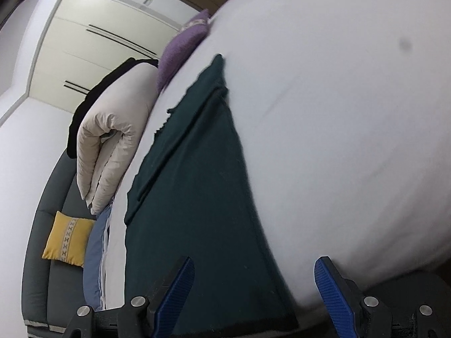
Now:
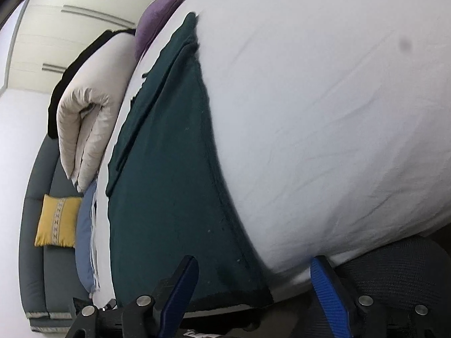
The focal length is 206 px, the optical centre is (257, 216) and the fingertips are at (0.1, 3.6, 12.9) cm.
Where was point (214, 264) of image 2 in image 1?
[244, 296]
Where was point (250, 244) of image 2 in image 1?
[283, 278]
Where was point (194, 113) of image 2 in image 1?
[229, 159]
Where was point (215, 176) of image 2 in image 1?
[251, 220]
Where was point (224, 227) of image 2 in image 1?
[259, 263]
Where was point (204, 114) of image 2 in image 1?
[240, 162]
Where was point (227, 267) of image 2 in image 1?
[260, 296]
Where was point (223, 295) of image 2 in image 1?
[251, 323]
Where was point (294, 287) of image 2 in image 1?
[317, 316]
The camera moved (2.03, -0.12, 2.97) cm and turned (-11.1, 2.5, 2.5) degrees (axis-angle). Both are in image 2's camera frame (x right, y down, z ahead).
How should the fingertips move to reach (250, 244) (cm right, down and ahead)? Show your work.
Match in image 1: (283, 278)
Lens distortion: small
Without the rotation = (283, 278) rotated by (11.1, -2.5, -2.5) degrees = (275, 235)
Disparity in x = 275 - 250 = 25 px
Pixels from centre = 275 - 257 = 18 px
Depth = (focal length * move right - pixels from centre * move ahead) / disparity = (206 * 2.03 - 18 * 2.97) / 25 = (418.18 - 53.46) / 25 = 364.72 / 25 = 14.6 cm
Right of the camera = (x - centre x) * depth / focal length = (250 - 257) * 14.6 / 206 = -0.5 cm
Down from the camera = (y - centre y) * depth / focal length = (244 - 216) * 14.6 / 206 = 2.0 cm
Offset = (right, down, depth) - fingertips = (-0.5, 2.0, 14.6) - (0.1, 3.6, 12.9) = (-0.6, -1.6, 1.7) cm
Between the fingers? no
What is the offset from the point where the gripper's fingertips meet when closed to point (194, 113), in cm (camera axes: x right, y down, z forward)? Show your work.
Match in image 1: (229, 159)
Lens distortion: too large to triangulate
Depth: about 20.8 cm
Right of the camera: about -7.4 cm
Down from the camera: about -11.9 cm
Offset = (right, down, depth) - fingertips = (-7.4, -11.9, 20.8) - (0.1, 3.6, 12.9) = (-7.5, -15.5, 7.9) cm
Between the fingers? no
